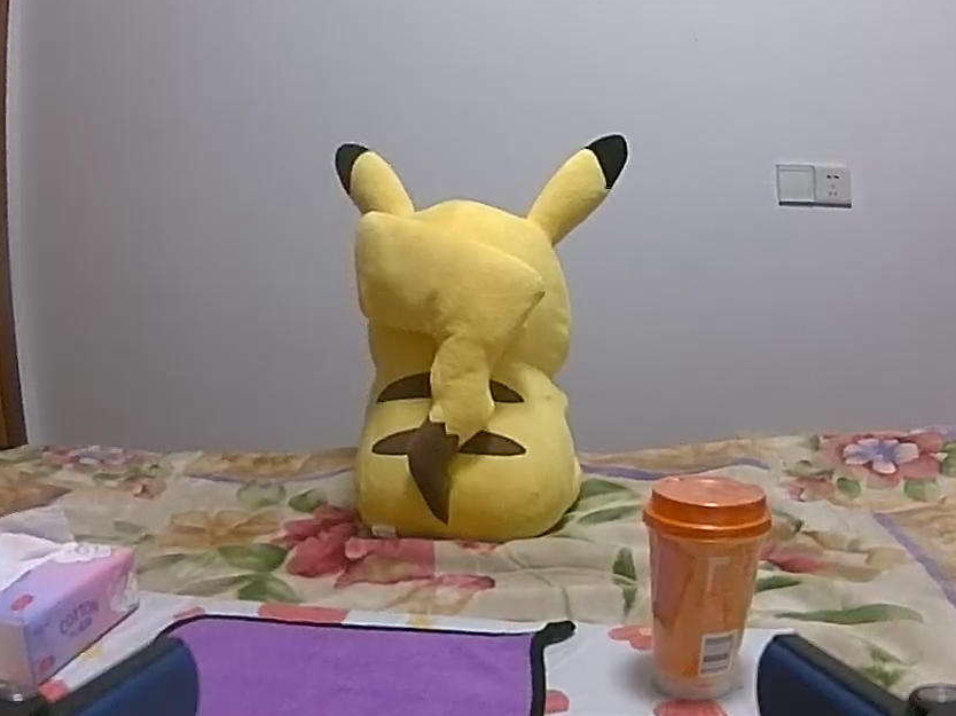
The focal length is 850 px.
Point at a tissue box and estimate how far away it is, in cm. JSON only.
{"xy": [16, 636], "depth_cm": 51.2}
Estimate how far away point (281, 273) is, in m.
1.888
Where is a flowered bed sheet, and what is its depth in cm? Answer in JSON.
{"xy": [894, 559], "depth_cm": 76.8}
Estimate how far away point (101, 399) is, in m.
2.013
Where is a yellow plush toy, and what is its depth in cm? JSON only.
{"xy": [462, 290], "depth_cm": 81.1}
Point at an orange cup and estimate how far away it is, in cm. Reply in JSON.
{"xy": [710, 527], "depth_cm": 49.1}
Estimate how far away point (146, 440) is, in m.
2.022
